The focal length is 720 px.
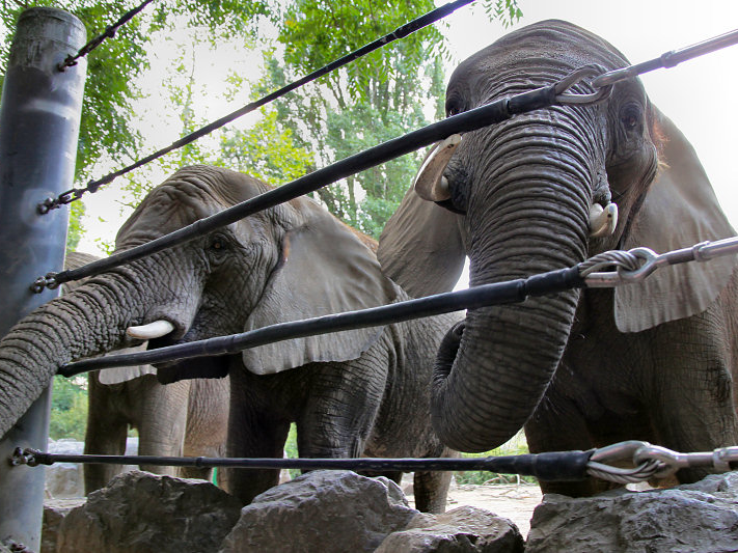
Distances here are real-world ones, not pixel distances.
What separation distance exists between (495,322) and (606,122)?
0.82m

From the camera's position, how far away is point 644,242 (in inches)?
88.6

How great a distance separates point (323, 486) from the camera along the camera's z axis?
1.57 metres

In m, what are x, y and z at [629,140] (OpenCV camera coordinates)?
(0.75, -0.39, 2.09)

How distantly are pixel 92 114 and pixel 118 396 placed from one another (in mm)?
2292

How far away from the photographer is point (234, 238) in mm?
2961

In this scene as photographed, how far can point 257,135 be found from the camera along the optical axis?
1026cm

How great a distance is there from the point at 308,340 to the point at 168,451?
8.43 ft

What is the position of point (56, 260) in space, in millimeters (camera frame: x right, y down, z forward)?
(-912, -45, 2102)

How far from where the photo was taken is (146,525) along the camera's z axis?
74.5 inches

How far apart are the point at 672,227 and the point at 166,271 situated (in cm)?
179

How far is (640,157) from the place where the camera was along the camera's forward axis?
2110 millimetres

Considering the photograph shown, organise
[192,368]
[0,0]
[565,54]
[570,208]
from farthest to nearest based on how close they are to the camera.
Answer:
[0,0] > [192,368] > [565,54] > [570,208]

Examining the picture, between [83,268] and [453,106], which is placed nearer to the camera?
[83,268]

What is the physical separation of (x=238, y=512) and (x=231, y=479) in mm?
1074

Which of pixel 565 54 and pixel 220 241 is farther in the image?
pixel 220 241

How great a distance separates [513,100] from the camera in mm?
1084

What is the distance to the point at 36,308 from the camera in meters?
2.06

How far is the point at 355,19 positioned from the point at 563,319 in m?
3.73

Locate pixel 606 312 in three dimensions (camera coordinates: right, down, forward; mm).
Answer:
(731, 112, 2223)

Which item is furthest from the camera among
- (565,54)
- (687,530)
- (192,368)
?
(192,368)

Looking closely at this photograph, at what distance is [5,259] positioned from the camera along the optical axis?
6.50 ft

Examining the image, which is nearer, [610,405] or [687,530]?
[687,530]
